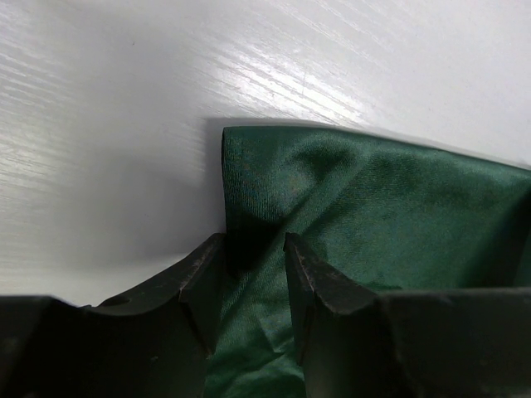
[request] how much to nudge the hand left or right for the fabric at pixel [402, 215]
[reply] 8.4 cm right
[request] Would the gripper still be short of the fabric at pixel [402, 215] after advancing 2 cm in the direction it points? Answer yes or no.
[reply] yes
